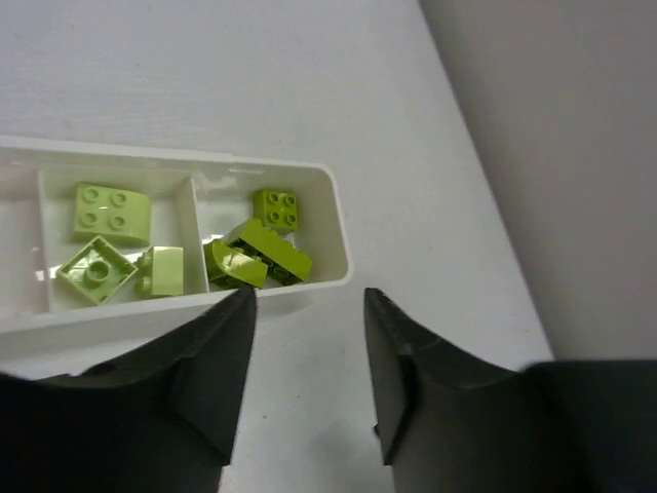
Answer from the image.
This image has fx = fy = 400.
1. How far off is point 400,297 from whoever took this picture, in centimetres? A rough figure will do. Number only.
42
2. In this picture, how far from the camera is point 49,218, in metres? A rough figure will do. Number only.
0.25
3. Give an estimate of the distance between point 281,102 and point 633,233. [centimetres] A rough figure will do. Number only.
46
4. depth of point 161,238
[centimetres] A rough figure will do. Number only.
29
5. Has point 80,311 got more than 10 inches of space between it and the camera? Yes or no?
No
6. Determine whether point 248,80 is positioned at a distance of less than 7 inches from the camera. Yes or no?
No
